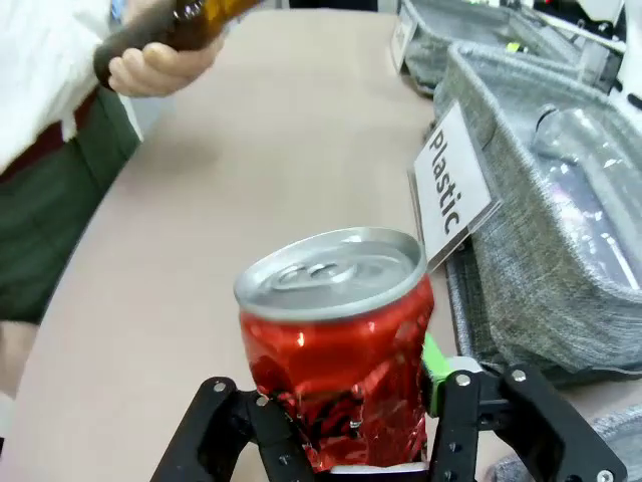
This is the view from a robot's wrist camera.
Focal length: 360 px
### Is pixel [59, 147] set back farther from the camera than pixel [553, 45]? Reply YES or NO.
NO

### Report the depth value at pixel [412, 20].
around 0.408 m

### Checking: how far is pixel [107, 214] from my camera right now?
around 0.295 m

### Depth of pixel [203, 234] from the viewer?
around 0.281 m

